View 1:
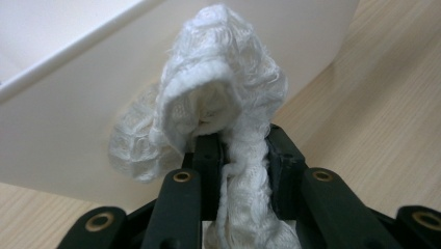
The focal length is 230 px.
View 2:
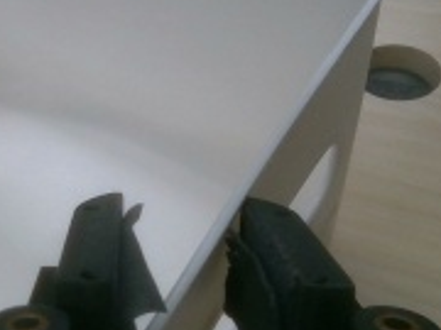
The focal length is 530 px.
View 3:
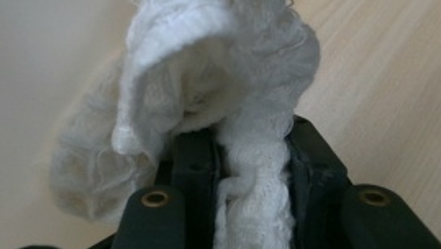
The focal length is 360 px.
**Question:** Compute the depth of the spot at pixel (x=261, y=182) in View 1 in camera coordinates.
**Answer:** Roughly 8 cm.

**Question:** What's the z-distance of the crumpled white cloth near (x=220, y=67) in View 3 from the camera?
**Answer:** Roughly 8 cm.

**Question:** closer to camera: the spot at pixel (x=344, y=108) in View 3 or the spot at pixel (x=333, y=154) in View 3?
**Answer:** The spot at pixel (x=333, y=154) in View 3.

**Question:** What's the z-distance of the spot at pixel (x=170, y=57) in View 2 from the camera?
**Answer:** Roughly 26 cm.

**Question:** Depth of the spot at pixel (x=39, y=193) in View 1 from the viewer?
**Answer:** Roughly 23 cm.

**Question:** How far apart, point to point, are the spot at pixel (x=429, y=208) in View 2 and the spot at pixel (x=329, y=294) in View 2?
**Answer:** Roughly 22 cm.

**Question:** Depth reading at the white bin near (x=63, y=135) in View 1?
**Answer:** Roughly 8 cm.

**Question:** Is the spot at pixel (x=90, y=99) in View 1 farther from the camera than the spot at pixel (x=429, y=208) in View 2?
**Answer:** No.

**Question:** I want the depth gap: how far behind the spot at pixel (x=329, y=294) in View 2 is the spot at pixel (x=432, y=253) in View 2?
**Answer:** Roughly 19 cm.

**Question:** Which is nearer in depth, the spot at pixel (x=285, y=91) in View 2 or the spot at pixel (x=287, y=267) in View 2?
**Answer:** The spot at pixel (x=287, y=267) in View 2.

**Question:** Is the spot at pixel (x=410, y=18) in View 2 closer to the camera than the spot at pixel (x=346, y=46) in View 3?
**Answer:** No.

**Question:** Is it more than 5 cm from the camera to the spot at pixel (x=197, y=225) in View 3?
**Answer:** Yes.

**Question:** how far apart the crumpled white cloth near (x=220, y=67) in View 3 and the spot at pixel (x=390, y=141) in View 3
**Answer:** Roughly 13 cm.

